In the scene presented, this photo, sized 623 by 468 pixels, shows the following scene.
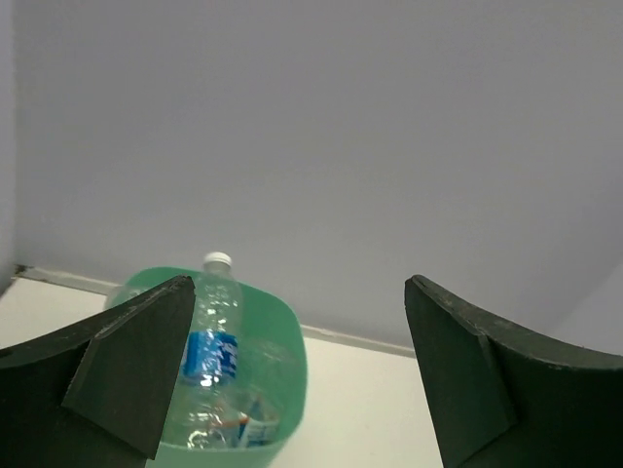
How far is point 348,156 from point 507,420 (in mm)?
605

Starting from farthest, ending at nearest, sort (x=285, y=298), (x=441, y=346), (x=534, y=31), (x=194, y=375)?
(x=285, y=298) → (x=534, y=31) → (x=194, y=375) → (x=441, y=346)

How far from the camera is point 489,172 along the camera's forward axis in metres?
0.697

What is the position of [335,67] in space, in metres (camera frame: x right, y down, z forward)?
(0.031, -0.256, 0.565)

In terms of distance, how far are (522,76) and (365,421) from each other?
654 mm

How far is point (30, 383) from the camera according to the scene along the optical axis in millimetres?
64

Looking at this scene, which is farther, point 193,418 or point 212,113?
point 212,113

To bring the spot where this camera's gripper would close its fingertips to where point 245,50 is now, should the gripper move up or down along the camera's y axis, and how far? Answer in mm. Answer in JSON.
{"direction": "up", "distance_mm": 286}

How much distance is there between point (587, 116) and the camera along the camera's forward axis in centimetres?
65.5

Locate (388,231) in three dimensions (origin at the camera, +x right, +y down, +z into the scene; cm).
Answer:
(14.6, -1.6, 74.5)

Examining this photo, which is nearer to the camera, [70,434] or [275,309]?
[70,434]

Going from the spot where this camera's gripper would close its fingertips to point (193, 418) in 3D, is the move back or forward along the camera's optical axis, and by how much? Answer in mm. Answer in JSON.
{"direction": "forward", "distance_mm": 220}

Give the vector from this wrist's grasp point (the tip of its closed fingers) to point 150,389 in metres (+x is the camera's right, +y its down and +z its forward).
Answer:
(-0.042, 0.027, -0.039)

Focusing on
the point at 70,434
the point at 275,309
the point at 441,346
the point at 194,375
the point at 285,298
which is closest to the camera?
the point at 70,434

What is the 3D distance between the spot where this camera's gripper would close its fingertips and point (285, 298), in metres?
0.675

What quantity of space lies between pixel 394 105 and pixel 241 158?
0.863ft

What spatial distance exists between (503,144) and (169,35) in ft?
1.858

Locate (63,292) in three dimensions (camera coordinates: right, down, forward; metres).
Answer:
(-0.453, 0.096, 0.682)

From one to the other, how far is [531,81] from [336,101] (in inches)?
12.63

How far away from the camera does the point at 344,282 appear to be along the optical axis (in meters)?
0.805

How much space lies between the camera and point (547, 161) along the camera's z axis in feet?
2.282

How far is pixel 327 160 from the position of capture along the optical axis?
0.651m

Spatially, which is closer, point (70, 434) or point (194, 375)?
point (70, 434)

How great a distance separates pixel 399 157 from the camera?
0.662m

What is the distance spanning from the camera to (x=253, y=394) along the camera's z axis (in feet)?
1.408

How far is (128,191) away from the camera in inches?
25.48

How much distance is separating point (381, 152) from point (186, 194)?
34.4 cm
